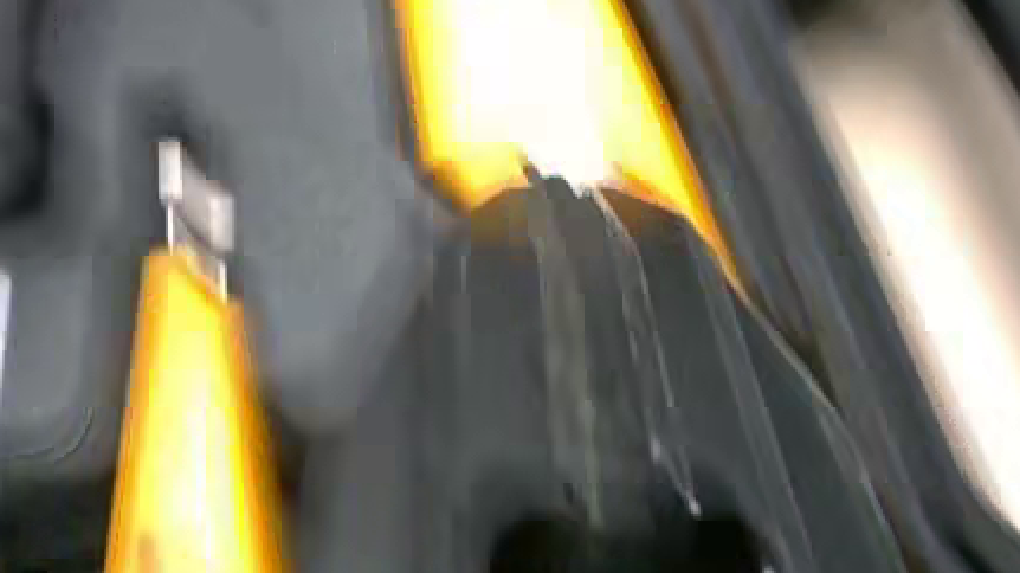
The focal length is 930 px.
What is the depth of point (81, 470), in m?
0.086
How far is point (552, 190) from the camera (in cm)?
6.9
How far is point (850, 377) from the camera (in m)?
0.081
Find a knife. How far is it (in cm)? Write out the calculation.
Position in the image: (507, 53)
Edge pixels: (415, 132), (636, 35)
Size in the image = √((636 - 415)² + (132 - 35)²) = 241 px
Physical size ≈ 2.8 cm
Depth = focal length · physical size / size in the image = 930 · 2.8 / 241 = 10.8 cm
